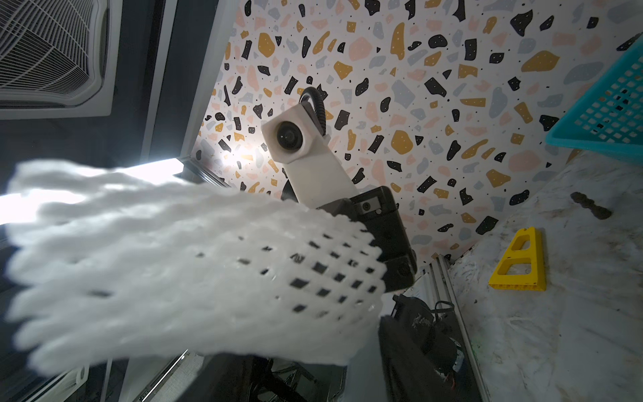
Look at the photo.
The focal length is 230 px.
From where this photo was taken, how far away is the spot at (485,167) (cm)?
Answer:
59.4 cm
Along the viewing direction, how far away is the spot at (122,75) (cm)?
Answer:
161.6 cm
What's the range from the camera to the spot at (369,121) (cm)?
Answer:
66.0 cm
